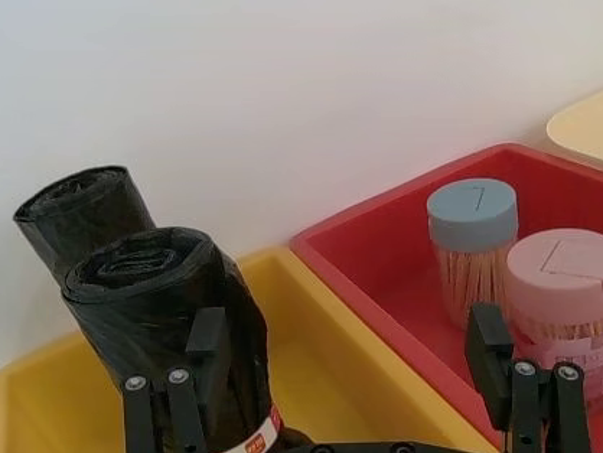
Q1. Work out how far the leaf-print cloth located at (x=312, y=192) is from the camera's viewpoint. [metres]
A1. leaf-print cloth not visible

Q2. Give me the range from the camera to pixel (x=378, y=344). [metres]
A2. 0.255 metres

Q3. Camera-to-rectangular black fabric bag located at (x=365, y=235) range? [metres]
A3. not in frame

